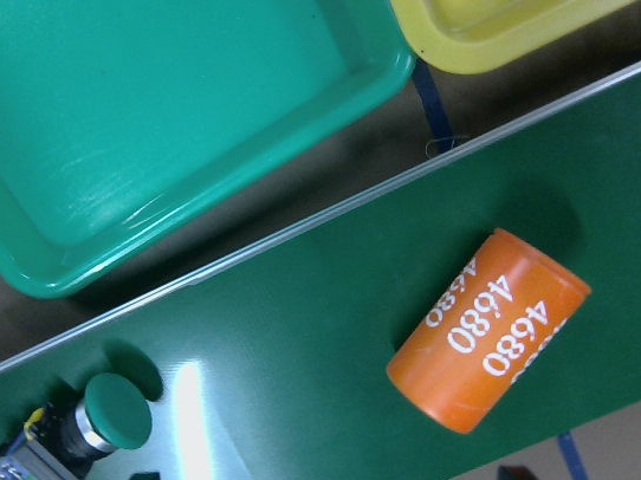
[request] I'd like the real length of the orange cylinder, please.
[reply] about 3.2 in
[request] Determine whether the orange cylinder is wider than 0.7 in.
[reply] yes
